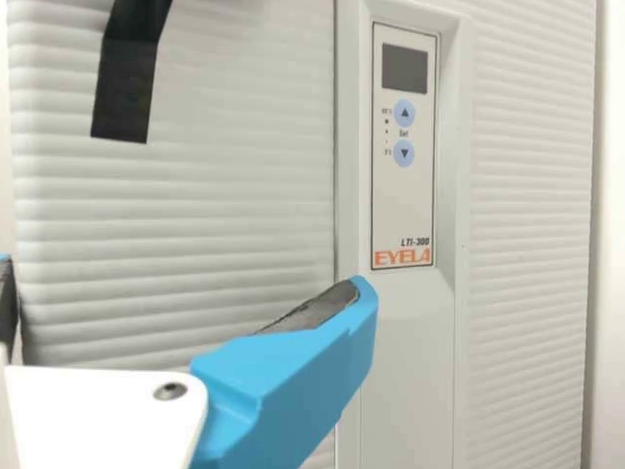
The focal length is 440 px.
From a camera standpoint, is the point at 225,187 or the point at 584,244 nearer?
the point at 225,187

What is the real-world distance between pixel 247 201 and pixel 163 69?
0.043 m

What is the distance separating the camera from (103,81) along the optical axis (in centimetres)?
11.7

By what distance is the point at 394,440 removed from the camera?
0.165 m

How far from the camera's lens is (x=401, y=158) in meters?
0.162

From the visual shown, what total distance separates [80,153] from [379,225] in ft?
0.317

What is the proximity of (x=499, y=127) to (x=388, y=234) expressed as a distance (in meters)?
0.064

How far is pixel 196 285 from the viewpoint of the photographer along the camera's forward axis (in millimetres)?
131

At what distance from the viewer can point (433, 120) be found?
0.165 metres

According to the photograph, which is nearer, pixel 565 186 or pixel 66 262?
pixel 66 262

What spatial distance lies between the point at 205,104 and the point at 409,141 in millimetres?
74

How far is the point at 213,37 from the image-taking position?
0.429 feet

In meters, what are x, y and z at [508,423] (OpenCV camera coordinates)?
(0.081, 0.078, 0.185)

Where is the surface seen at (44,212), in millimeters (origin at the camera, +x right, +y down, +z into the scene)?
(-68, -6, 113)

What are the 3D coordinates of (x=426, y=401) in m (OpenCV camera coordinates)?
(0.043, 0.063, 0.168)

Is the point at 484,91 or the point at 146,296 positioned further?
the point at 484,91

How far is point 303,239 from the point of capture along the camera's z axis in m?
0.147

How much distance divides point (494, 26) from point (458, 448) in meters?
0.163

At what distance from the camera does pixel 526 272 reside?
0.185 meters

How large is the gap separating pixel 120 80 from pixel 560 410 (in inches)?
8.44

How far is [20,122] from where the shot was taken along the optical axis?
112 millimetres
